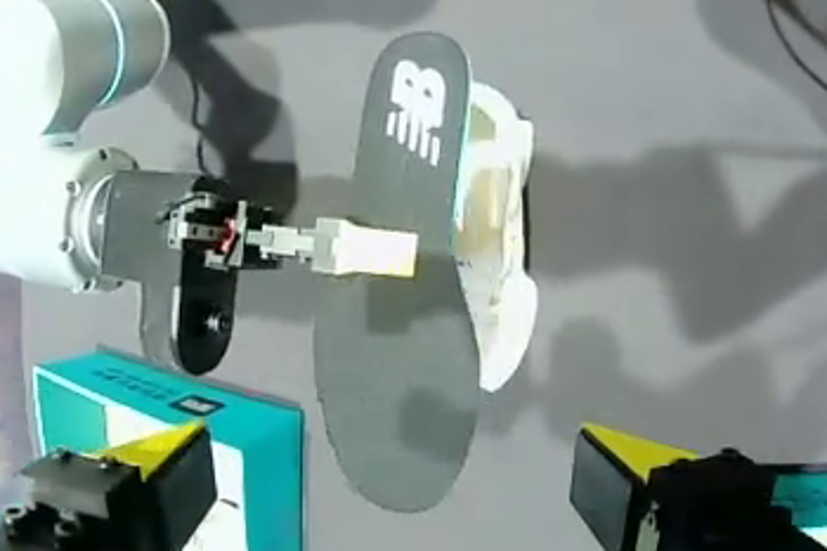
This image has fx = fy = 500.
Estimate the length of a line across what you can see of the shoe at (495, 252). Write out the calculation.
True size ≈ 28.0 cm
Edges: (491, 88), (500, 386)
Apparent size = √((500 − 491)² + (386 − 88)²) = 298 px
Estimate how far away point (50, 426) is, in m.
0.542
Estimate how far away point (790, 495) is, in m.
0.372
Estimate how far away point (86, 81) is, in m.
0.282
